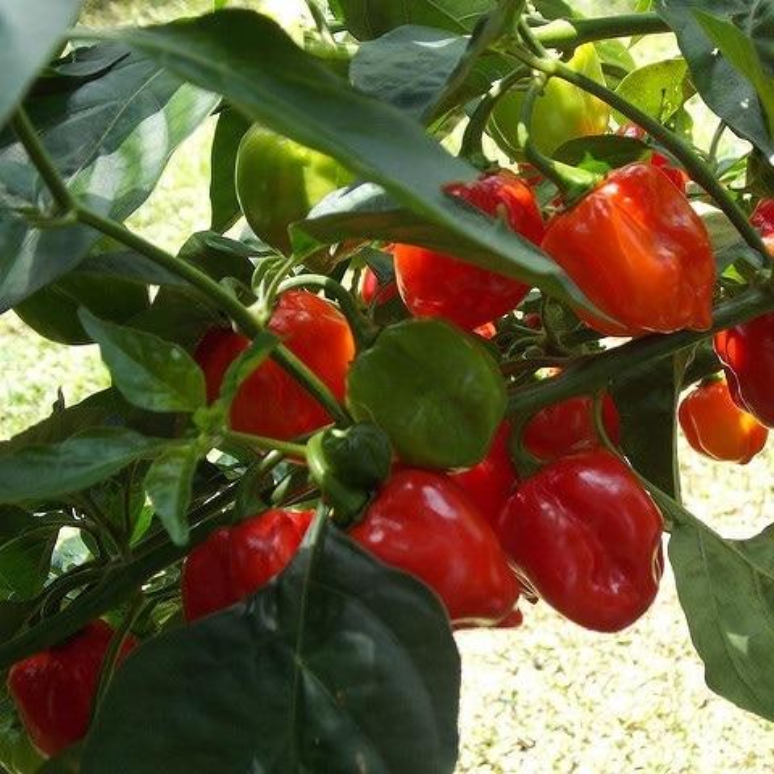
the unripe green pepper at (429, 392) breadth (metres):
0.04
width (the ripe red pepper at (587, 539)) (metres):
0.04
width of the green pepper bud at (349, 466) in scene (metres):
0.02
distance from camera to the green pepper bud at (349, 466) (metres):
0.54
